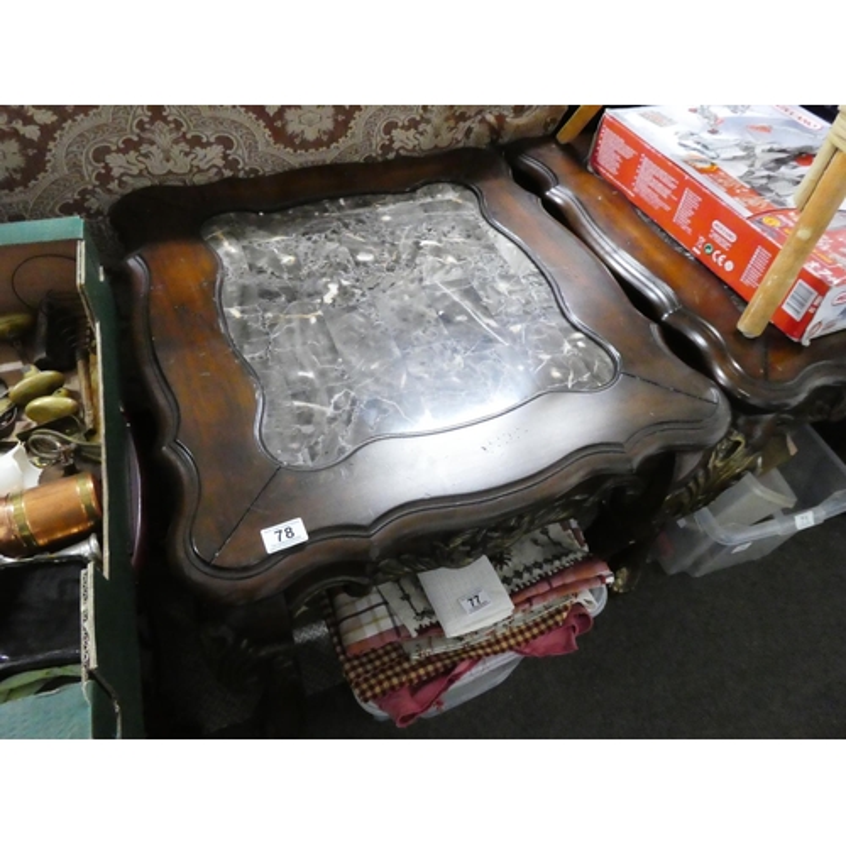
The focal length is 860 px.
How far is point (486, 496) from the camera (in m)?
0.788
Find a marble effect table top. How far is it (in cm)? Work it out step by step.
Position in the image: (390, 322)
Edges: (220, 305), (613, 359)
Size in pixels = √((613 − 220)² + (359 − 305)²) = 397 px
Physical size ≈ 42.0 cm
Depth = focal length × physical size ÷ size in pixels = 860 × 42.0 ÷ 397 = 91.0 cm
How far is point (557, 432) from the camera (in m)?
0.834
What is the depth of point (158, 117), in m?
0.966
